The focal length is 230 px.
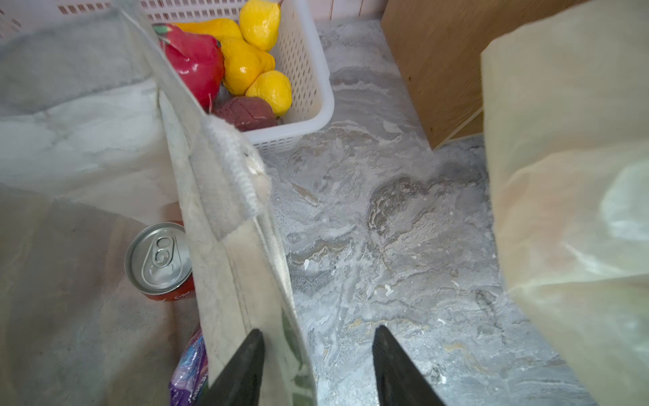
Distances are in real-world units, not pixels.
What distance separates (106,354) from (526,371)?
1.750ft

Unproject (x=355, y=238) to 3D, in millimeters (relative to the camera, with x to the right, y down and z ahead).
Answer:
(54, 39, 328)

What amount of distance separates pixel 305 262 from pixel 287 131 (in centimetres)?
16.1

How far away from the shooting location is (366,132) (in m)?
0.377

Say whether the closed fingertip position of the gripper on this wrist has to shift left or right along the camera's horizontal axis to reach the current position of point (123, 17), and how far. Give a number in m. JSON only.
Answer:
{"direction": "left", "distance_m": 0.076}

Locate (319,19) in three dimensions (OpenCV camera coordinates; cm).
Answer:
(0.3, -34.7, 44.5)

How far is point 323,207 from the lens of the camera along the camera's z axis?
0.334 meters

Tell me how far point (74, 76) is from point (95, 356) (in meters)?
0.294

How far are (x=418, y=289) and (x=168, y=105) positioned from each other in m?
0.338

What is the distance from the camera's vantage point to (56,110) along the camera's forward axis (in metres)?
0.108

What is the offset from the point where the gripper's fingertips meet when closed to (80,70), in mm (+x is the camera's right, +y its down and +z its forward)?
(-103, -108, 6)

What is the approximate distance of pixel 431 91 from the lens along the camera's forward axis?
358 millimetres

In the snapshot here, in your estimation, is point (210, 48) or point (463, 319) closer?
point (210, 48)

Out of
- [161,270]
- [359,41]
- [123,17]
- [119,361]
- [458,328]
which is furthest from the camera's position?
[359,41]

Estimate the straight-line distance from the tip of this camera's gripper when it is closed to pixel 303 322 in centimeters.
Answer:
21.6

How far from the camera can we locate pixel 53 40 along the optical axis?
89mm

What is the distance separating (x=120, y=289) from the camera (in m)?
0.272

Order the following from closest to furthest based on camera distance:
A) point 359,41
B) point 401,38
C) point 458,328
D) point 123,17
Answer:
point 123,17 < point 458,328 < point 401,38 < point 359,41

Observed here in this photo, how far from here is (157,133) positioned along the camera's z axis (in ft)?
0.457

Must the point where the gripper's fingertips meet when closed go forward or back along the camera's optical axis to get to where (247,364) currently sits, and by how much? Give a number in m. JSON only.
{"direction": "back", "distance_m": 0.020}

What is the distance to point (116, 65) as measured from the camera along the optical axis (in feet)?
0.336

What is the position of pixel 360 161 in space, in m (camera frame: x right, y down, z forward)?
(0.068, -0.070, 0.361)

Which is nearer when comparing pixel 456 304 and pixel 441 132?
pixel 456 304

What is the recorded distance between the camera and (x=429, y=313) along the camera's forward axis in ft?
1.035

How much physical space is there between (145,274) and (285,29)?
0.336 m

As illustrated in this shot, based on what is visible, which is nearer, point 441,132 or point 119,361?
point 119,361

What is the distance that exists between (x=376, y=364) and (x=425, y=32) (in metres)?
0.423
